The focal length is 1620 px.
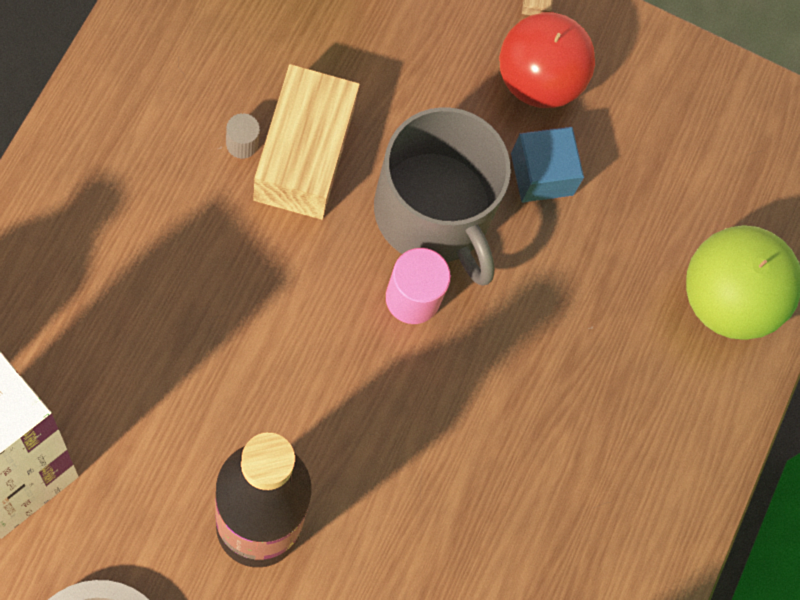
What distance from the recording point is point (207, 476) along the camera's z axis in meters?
1.150

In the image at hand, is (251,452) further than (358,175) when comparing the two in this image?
No

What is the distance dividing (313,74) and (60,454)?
1.133ft

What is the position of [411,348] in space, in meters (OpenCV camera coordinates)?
(0.009, 0.036, 1.195)

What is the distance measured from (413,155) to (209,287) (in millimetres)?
186

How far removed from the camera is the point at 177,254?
119.7cm

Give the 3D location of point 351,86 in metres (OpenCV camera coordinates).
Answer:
(-0.036, -0.159, 1.202)

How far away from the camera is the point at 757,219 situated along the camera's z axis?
125.6 centimetres

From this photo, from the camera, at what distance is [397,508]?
3.800 ft

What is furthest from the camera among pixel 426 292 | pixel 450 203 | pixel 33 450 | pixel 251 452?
pixel 450 203

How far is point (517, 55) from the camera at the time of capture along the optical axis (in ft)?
3.983

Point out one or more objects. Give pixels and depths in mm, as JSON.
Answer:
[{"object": "block", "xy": [305, 142], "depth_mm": 1184}, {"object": "mug", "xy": [443, 186], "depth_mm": 1232}]

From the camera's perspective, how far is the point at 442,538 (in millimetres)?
1155

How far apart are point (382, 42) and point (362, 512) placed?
371 millimetres

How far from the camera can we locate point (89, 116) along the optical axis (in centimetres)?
122.2

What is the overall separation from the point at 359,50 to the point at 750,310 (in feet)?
1.191

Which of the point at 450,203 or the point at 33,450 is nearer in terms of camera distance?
the point at 33,450

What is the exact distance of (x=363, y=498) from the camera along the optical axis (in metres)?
1.158
